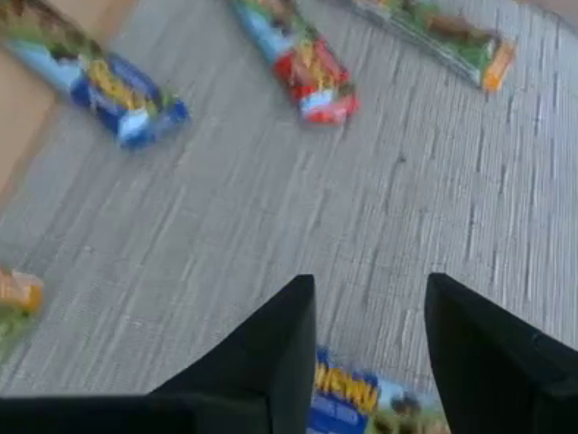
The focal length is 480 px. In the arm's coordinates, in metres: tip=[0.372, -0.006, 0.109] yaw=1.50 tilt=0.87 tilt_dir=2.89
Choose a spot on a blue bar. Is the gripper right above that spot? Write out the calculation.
Blue bar: at (354, 387)
Spot straight below the gripper: (293, 376)
Offset right in the picture ≈ 0.024 m
Offset up in the picture ≈ -0.005 m
Picture right, in the arm's axes = (cos(yaw), sin(yaw)) = (cos(1.50), sin(1.50)) = (0.071, 0.997)
Picture up, in the arm's axes = (-sin(yaw), cos(yaw)) = (-0.997, 0.071)
Move = offset right × picture right + offset up × picture up = 0.024 × (0.071, 0.997) + (-0.005) × (-0.997, 0.071) = (0.007, 0.024) m
New position = tip + move = (0.372, -0.006) + (0.007, 0.024) = (0.379, 0.018) m
Distance to move = √(0.007² + 0.024²) = 0.025 m
Lined up (within 0.02 m)? 0.025 ≥ 0.02, so no
